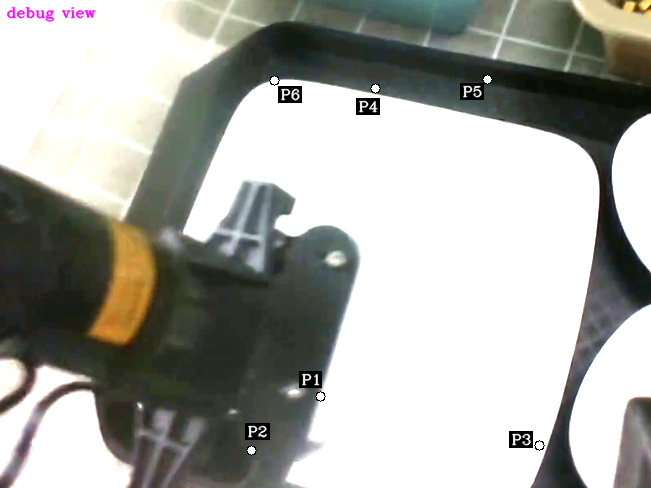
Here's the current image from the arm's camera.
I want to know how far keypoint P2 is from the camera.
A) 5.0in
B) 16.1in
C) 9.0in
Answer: C
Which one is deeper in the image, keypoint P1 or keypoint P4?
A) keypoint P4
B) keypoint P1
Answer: A
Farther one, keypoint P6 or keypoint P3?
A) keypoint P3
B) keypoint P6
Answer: B
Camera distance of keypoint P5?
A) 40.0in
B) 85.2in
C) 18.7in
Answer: C
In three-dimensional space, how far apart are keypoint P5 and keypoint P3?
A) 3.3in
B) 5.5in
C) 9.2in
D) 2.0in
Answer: C
